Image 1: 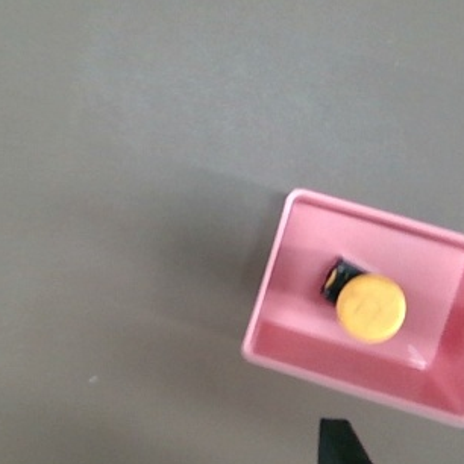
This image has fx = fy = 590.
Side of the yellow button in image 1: right.
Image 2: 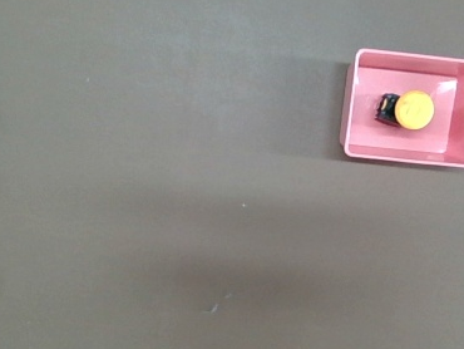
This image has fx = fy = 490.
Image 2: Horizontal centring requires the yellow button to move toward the left.
